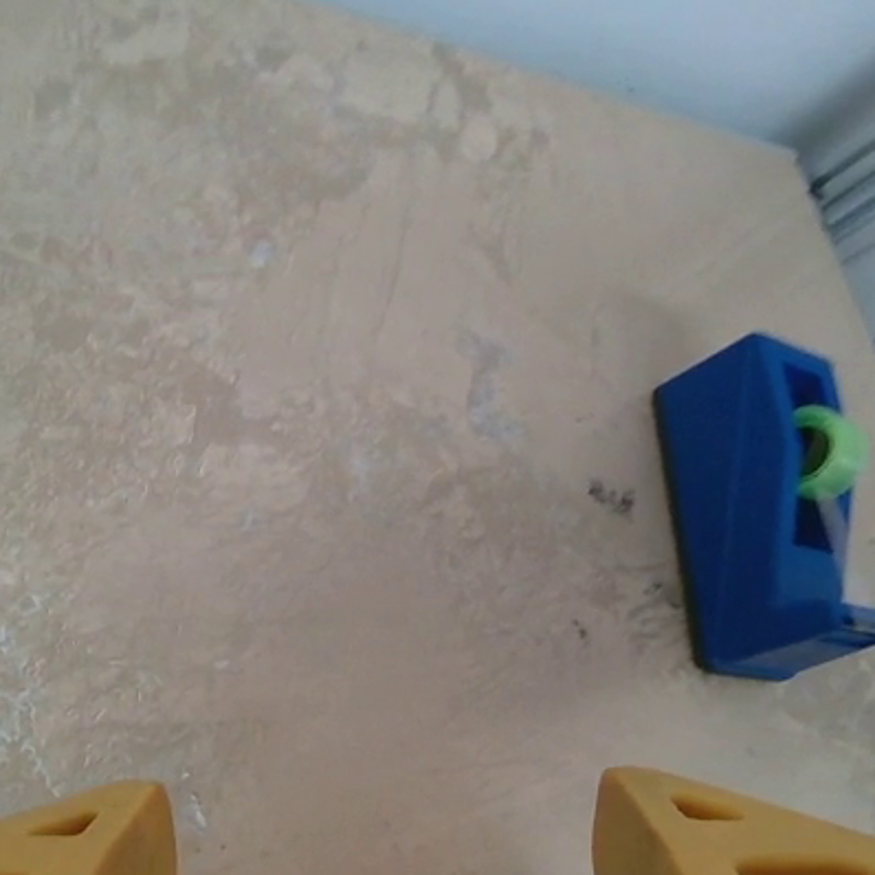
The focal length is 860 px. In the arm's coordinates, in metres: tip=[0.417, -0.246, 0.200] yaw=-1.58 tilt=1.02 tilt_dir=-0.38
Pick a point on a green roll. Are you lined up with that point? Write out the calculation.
Green roll: pixel (834, 442)
Where the gripper would land if lowered vertically: (36, 873)
Gap right in the picture ~ 0.297 m
Gap up in the picture ~ 0.183 m
Picture right, in the arm's axes = (cos(yaw), sin(yaw)) = (cos(-1.58), sin(-1.58)) = (-0.009, -1.000)
Picture up, in the arm's axes = (-sin(yaw), cos(yaw)) = (1.000, -0.009)
Move = gap right * picture right + gap up * picture up = 0.297 * (-0.009, -1.000) + 0.183 * (1.000, -0.009) = (0.180, -0.299) m
Goal = tip + move = (0.417, -0.246) + (0.180, -0.299) = (0.597, -0.545) m
Distance to move = sqrt(0.180**2 + (-0.299)**2) = 0.349 m
Lined up (within 0.02 m)? 0.349 >= 0.02, so no
